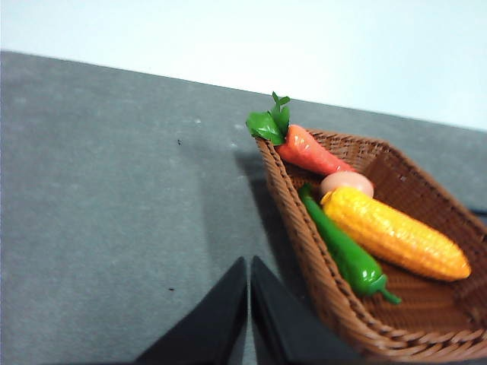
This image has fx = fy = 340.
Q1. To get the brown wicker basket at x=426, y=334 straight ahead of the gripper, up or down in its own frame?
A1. Down

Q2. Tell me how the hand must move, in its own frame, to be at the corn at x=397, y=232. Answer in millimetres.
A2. 129mm right, 76mm down, 164mm forward

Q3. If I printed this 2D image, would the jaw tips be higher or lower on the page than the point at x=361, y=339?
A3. Higher

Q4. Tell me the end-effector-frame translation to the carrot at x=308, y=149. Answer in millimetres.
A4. 65mm right, 28mm down, 268mm forward

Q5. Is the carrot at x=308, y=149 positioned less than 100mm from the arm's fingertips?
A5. No

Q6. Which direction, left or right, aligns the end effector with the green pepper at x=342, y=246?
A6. Right

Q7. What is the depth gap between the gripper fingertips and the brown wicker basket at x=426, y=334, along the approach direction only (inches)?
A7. About 1.8in

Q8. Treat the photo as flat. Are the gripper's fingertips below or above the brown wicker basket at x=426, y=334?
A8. Above

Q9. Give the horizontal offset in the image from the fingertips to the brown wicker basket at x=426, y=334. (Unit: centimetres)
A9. 9.8cm right

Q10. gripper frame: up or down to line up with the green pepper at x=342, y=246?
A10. Down

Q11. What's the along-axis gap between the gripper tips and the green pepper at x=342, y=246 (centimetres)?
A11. About 14.1cm

